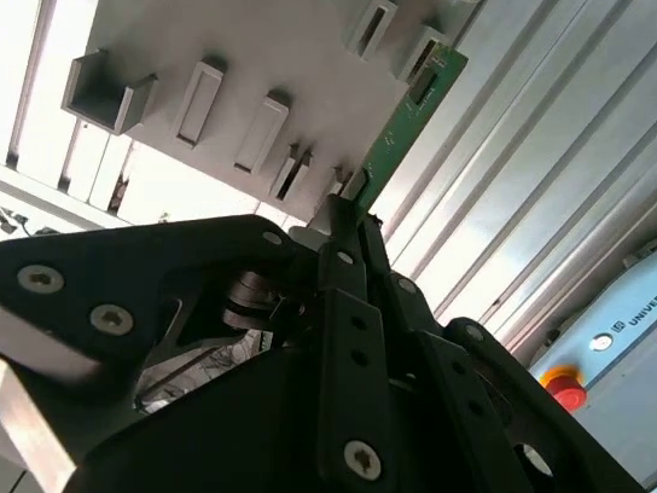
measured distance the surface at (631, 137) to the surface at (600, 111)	3.2 centimetres
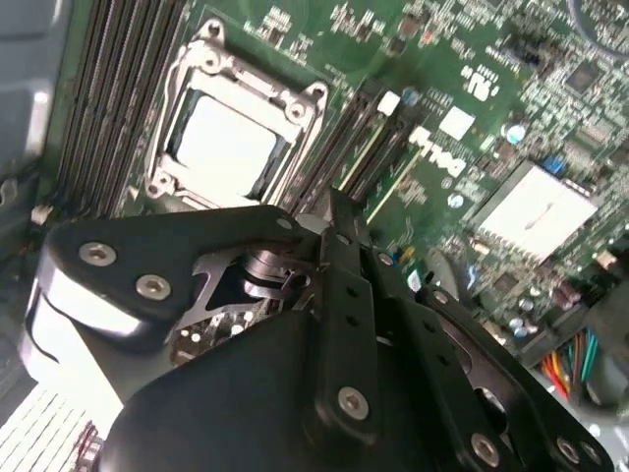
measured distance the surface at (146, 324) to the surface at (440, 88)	17.1 centimetres
